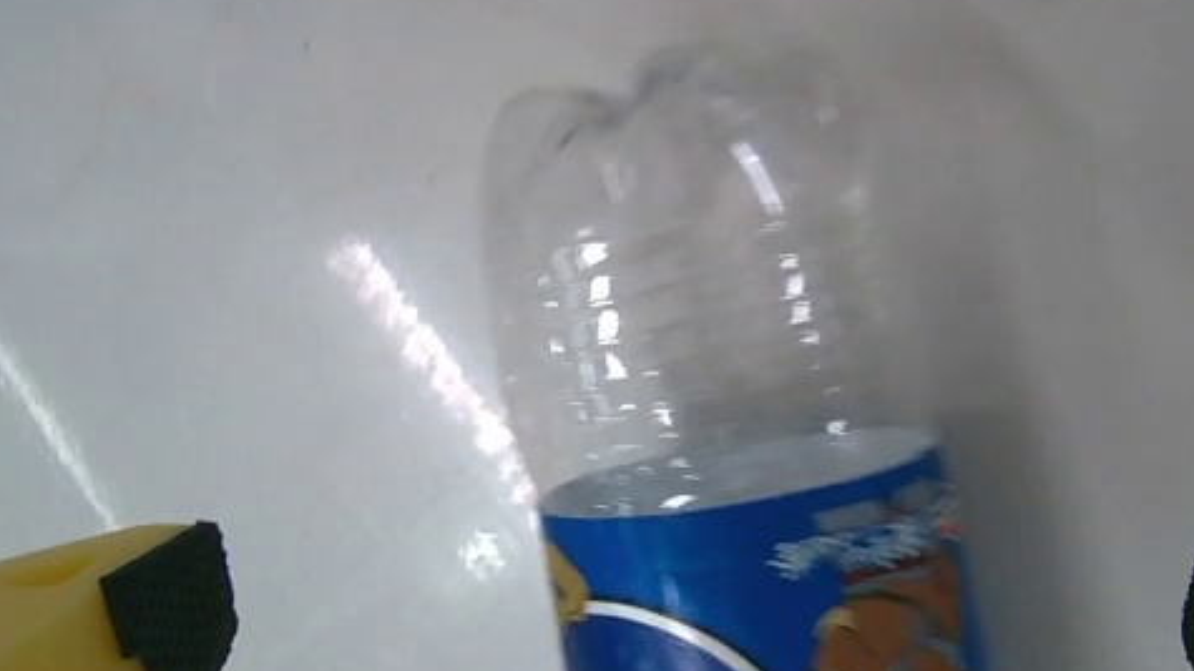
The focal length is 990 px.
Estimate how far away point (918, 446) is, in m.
0.14
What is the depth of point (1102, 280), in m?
0.17
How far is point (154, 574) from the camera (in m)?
0.08
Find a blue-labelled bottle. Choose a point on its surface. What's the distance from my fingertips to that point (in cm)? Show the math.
Where the fingertips would meet: pixel (708, 576), depth ~ 9.4 cm
Blue-labelled bottle: pixel (705, 463), depth ~ 14.7 cm
Forward = object depth - fingertip depth = 14.7 - 9.4 = 5.3 cm
Right of the fingertips ~ 0.0 cm
Down from the fingertips ~ 0.2 cm
Straight-line distance = sqrt(forward**2 + right**2 + down**2) = sqrt(5.3**2 + 0.0**2 + 0.2**2) = 5.3 cm
